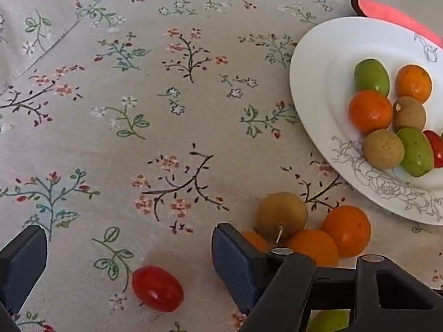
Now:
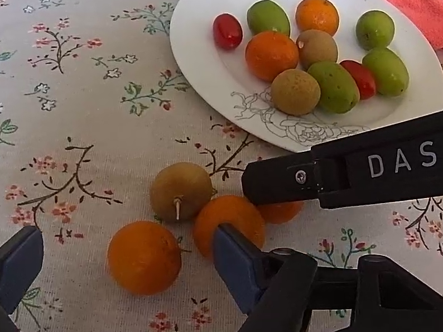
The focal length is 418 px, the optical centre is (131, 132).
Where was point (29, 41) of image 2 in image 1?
[164, 44]
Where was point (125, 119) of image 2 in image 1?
[242, 138]
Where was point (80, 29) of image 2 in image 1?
[210, 43]
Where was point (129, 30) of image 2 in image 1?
[252, 55]
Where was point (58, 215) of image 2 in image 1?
[175, 209]
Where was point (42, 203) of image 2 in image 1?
[163, 196]
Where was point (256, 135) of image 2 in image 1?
[345, 178]
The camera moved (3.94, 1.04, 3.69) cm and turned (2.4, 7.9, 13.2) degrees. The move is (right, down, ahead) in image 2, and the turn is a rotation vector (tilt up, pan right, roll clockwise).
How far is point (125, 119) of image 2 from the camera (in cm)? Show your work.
In image 1: (242, 138)
Lens distortion: small
With the camera's turn undone = (242, 138) rotated by (-2.4, -7.9, -13.2) degrees = (183, 137)
Disparity in x = 183 - 125 = 58 px
Pixels from centre = 183 - 131 = 52 px
Depth = (focal length * move right - pixels from centre * move ahead) / disparity = (418 * 3.94 - 52 * 3.69) / 58 = (1646.92 - 191.88) / 58 = 1455.04 / 58 = 25.1 cm
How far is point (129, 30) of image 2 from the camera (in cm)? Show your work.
In image 1: (252, 55)
Lens distortion: too large to triangulate
Depth: about 30.3 cm
